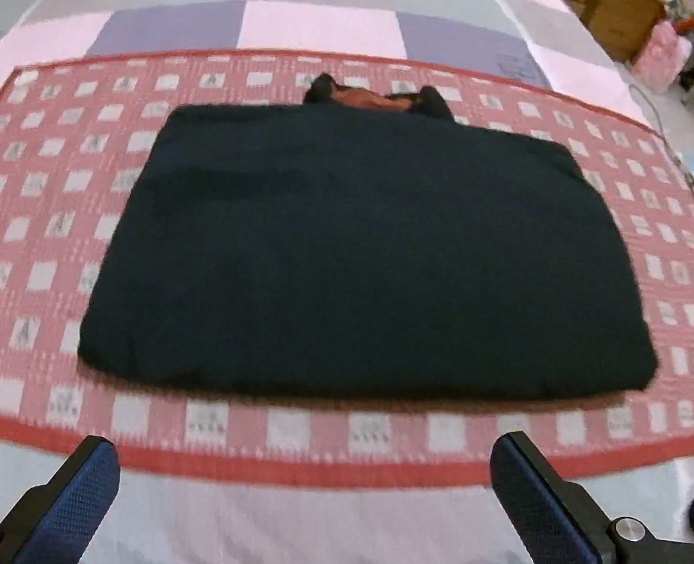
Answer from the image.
**Question:** At which pixel can you see the bed, and how far away, in millimeters?
**Answer:** (307, 545), 266 mm

**Question:** Report the point-to-point distance between pixel (142, 392) and pixel (469, 411). Tell me briefly.
**Answer:** I get 315 mm.

**Question:** Tell me the distance from the viewpoint to pixel (493, 562). Tell me briefly.
**Answer:** That's 272 mm.

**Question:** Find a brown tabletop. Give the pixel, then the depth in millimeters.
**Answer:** I can't spot any brown tabletop.

